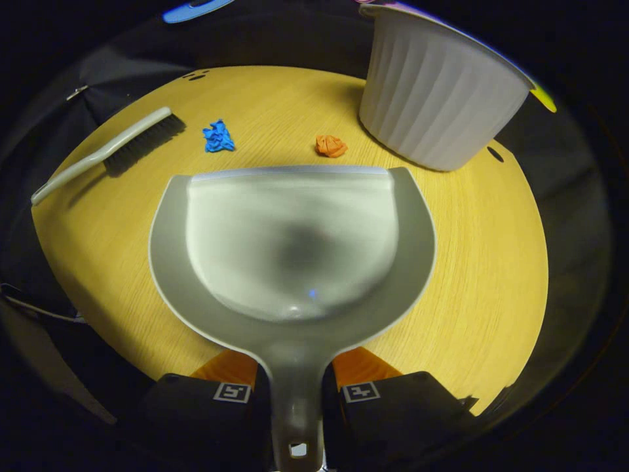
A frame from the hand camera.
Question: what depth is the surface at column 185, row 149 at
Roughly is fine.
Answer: Around 21 centimetres.

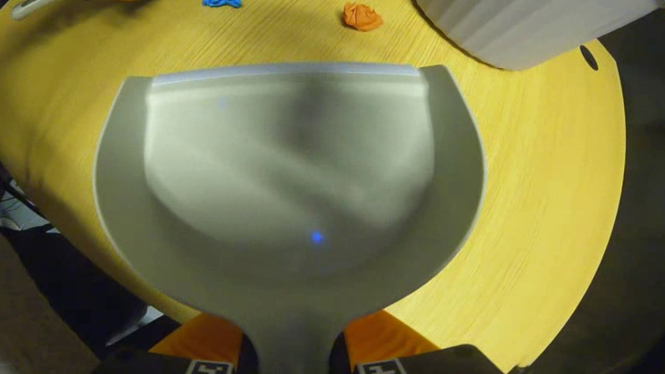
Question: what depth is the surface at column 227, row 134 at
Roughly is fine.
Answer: Around 16 centimetres.

